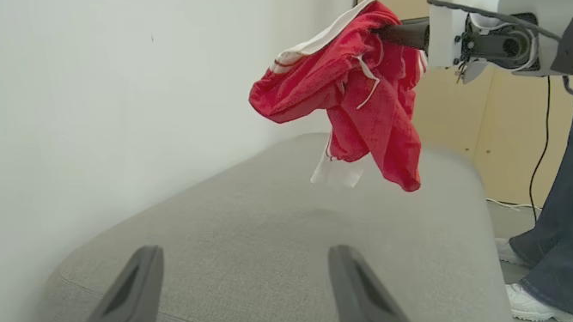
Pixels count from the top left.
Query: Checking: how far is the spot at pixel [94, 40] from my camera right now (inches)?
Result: about 21.7 inches
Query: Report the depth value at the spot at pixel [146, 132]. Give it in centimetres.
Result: about 67.7 centimetres
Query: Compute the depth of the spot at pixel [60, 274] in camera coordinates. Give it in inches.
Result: about 19.0 inches
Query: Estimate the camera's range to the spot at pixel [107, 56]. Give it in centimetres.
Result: about 57.8 centimetres
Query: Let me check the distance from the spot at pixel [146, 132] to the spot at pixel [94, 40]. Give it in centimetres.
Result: about 17.1 centimetres
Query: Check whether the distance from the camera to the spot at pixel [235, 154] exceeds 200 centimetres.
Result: no
